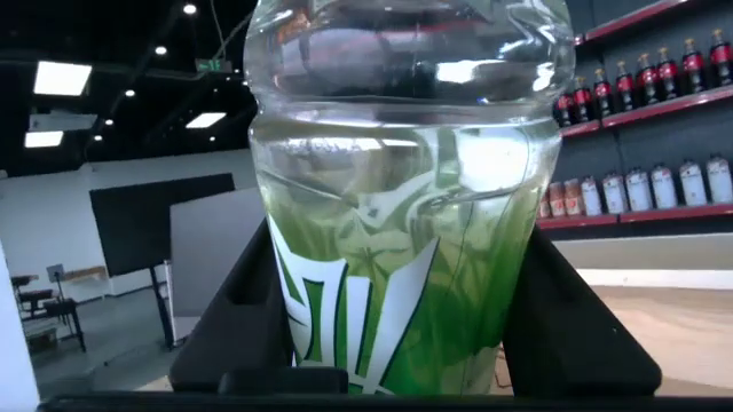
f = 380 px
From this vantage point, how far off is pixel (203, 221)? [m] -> 0.89 m.
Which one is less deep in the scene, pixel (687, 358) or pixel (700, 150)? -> Pixel (687, 358).
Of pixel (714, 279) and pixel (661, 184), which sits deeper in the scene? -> Pixel (661, 184).
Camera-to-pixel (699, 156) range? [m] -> 1.48 m.
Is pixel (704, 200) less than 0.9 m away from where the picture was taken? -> No.
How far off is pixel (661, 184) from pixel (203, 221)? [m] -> 1.64 m.
